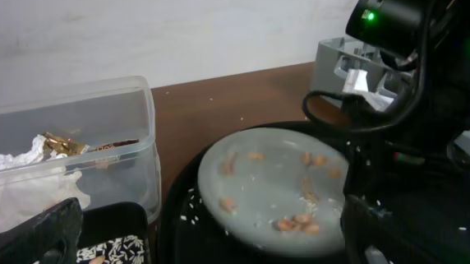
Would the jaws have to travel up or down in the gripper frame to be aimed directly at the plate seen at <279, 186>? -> down
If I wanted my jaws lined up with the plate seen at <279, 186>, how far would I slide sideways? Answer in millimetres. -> right: 79 millimetres
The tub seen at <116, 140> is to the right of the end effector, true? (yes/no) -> no
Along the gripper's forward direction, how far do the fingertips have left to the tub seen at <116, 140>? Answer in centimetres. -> roughly 29.9 centimetres
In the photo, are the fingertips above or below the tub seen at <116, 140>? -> below
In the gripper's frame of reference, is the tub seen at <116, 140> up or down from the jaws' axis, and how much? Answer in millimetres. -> down: 152 millimetres
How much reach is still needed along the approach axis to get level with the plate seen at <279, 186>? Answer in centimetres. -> roughly 18.0 centimetres
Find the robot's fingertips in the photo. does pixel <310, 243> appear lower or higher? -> lower
